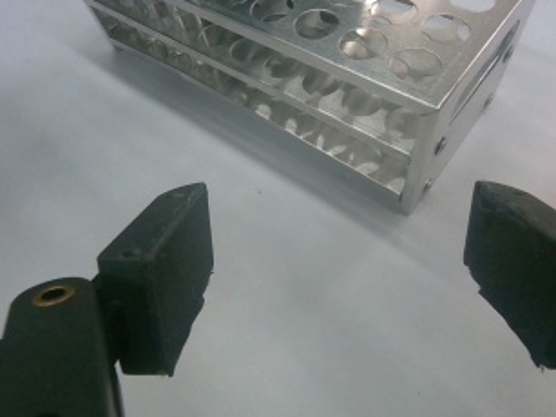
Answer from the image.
At what distance from the camera does the surface at (502, 82) appear, in cm? Just the number.
Answer:
22.7
At what distance from the camera does the surface at (223, 44) appear, in cm? Just the number.
Answer:
20.7
At what distance from the camera does the surface at (430, 261) appear, in cm? Just the number.
Answer:
17.8
At what distance from the camera does the surface at (399, 387) appear, in cm? Just the number.
Answer:
15.3
At what distance from the camera does the surface at (424, 223) appear, in cm? Just the number.
Answer:
18.8
At what distance from the camera does the surface at (460, 301) appear, in cm? Just the number.
Answer:
16.6
Estimate how far the surface at (223, 44) lies from the surface at (399, 387) in the physical scene. Give it in cm. Just the number.
Answer:
18.2
How much is the distance from the surface at (502, 82) to the surface at (466, 289), in cm? Just the number.
Answer:
13.7
